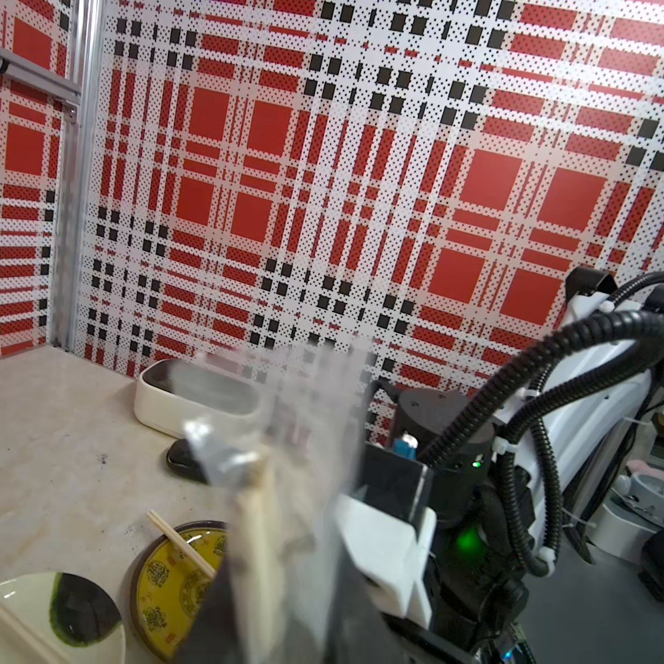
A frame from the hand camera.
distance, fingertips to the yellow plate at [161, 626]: 39 mm
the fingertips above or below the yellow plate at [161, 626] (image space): above
